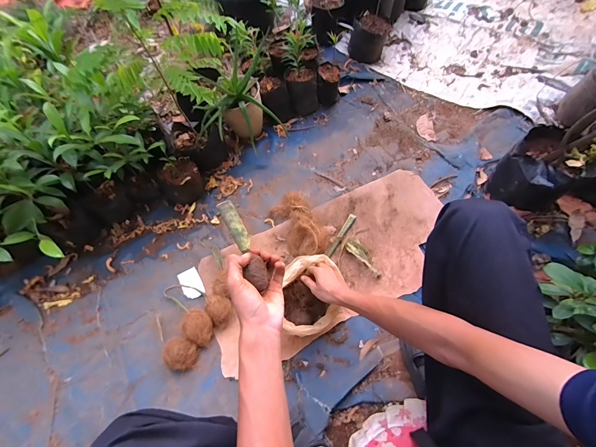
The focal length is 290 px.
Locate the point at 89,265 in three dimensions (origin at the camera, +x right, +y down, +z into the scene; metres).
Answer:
(-0.691, 0.140, 0.967)

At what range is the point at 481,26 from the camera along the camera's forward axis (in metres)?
1.43

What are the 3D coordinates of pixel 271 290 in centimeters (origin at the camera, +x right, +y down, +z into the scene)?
(-4.0, 10.0, 43.7)

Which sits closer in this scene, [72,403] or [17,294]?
[72,403]

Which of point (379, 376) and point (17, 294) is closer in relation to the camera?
point (379, 376)

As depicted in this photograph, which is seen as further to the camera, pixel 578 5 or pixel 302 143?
pixel 578 5

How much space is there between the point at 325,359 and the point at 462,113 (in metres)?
1.08

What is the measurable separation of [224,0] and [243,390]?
1.40 m

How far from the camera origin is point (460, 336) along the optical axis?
1.231ft

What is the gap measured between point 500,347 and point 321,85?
1.06 m

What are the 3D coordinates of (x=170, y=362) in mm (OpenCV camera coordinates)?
(-317, 347, 726)

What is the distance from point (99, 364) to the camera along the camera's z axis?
2.587 ft

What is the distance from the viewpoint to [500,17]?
4.773ft

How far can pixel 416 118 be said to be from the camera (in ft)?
3.85

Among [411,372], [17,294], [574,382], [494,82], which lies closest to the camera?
[574,382]

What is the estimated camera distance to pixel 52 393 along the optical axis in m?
0.77

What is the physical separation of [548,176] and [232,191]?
0.96 m

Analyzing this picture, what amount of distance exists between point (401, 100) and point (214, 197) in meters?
0.87

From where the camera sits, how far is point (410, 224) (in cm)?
92.4

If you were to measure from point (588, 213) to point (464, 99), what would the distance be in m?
0.62

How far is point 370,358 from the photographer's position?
2.394ft

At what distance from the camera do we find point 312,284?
2.273 feet

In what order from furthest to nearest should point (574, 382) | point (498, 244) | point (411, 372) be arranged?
point (411, 372) > point (498, 244) > point (574, 382)
